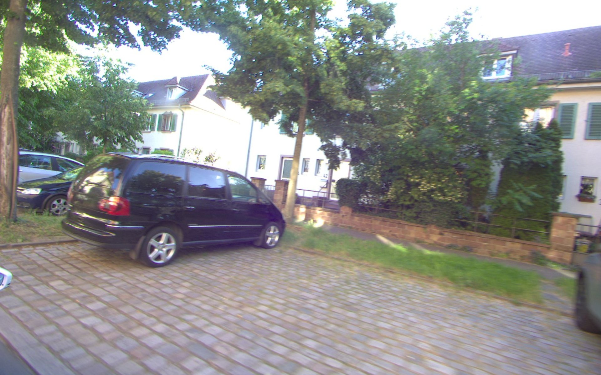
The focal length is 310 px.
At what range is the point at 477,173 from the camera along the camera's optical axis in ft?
35.4

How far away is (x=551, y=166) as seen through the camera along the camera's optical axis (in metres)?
9.58

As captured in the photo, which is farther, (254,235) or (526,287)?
(254,235)

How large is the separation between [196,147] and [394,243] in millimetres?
16336

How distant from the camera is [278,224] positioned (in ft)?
24.7

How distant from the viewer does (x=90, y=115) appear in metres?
13.8

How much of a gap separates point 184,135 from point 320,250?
66.2ft

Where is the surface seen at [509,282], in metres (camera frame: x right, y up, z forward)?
(3.81, -1.53, 5.67)

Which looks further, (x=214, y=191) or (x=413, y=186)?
(x=413, y=186)

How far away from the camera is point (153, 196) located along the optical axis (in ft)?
15.4

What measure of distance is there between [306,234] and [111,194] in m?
5.33

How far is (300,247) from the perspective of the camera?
750cm

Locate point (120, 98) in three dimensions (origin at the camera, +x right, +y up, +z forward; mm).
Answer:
(-8933, 4623, 15212)

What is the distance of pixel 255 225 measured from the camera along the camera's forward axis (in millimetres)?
6683

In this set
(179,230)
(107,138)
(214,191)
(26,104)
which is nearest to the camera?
(179,230)

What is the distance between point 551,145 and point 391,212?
17.8ft

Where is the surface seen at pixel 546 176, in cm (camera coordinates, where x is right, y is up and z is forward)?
(750, 56, 946)

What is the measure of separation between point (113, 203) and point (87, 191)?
2.10 feet

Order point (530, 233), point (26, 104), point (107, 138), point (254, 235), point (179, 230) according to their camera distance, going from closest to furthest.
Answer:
point (179, 230) → point (254, 235) → point (530, 233) → point (107, 138) → point (26, 104)

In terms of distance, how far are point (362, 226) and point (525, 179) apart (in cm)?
544

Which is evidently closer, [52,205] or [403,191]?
[52,205]

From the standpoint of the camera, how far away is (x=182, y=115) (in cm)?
2417

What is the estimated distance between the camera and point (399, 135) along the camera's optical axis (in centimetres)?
1037
